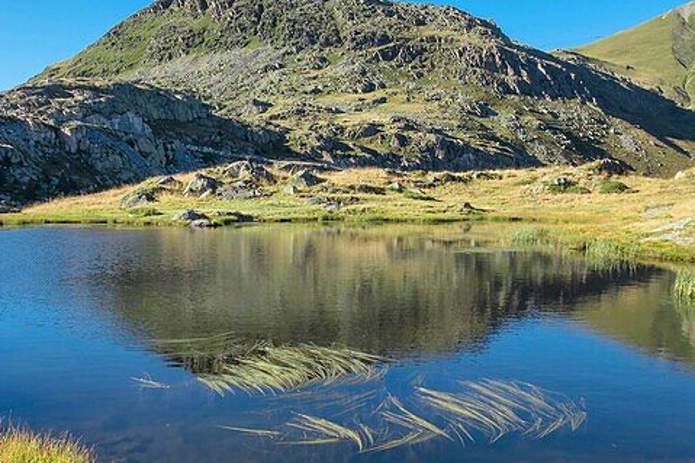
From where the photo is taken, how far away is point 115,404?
18183mm

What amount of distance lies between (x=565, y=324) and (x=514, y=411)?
13.4 meters

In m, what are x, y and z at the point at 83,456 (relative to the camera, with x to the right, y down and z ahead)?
(-5.24, 4.52, 12.60)

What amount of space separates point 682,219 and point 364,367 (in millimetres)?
53745

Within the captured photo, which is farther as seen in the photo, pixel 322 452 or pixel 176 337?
pixel 176 337

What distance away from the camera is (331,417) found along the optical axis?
55.8 feet

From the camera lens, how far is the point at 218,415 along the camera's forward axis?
16.9 m

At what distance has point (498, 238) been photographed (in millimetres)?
68712

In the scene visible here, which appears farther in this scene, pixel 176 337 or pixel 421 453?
pixel 176 337

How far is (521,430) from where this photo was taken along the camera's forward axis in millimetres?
16080

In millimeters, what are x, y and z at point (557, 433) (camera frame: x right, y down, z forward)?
(5259, 5109, 16002)

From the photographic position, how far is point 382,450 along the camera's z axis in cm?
1462

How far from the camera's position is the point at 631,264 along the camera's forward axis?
161ft

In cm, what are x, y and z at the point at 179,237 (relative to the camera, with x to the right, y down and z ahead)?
(-1865, 113, 7357)

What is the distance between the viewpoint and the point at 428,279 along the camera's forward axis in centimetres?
4321

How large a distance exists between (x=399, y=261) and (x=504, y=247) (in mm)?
13390

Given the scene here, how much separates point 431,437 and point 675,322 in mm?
18875

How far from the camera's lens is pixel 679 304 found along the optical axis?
33.3 m

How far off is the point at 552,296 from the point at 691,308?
23.1ft

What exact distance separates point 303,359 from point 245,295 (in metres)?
15.1
